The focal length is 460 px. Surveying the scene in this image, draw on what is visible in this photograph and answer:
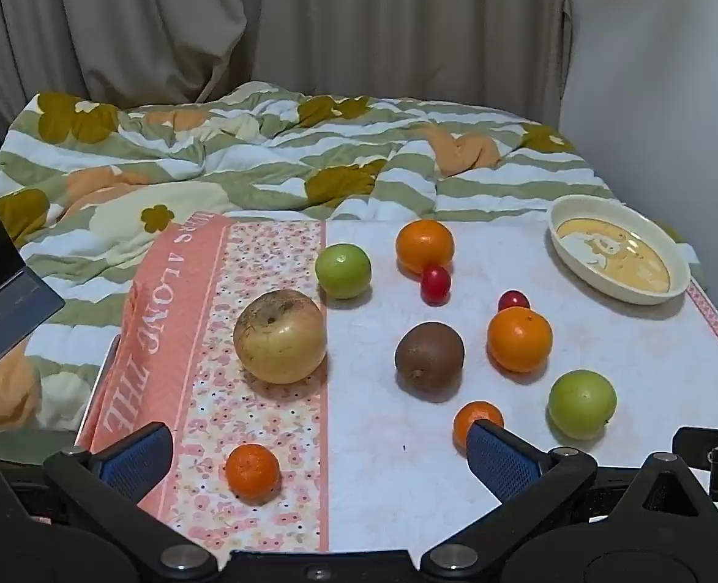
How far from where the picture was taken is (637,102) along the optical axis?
1.042 metres

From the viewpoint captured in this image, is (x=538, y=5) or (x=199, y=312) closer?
(x=199, y=312)

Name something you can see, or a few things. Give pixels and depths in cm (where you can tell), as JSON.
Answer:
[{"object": "cream dish", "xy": [559, 238]}, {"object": "yellow apple", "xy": [280, 336], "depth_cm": 31.8}, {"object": "kiwi", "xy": [428, 359], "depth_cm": 33.6}]

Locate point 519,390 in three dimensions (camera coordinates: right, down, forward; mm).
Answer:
(135, 80, 359)

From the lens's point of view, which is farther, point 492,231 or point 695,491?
point 492,231

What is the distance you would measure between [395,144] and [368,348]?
2.622 feet

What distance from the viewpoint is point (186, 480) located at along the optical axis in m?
0.285

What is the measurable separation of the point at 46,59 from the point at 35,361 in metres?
1.212

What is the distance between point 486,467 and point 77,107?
1.274 metres

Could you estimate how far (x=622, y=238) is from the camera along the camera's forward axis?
0.539m

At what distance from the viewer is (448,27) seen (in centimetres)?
137.1

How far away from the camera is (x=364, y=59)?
1.445 metres

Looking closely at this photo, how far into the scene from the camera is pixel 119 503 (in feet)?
0.221

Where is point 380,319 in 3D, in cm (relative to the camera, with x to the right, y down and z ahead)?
(1.9, 2.5, 41.5)

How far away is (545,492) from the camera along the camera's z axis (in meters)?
0.078

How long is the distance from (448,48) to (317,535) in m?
1.584

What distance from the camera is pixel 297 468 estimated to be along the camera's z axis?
0.300m
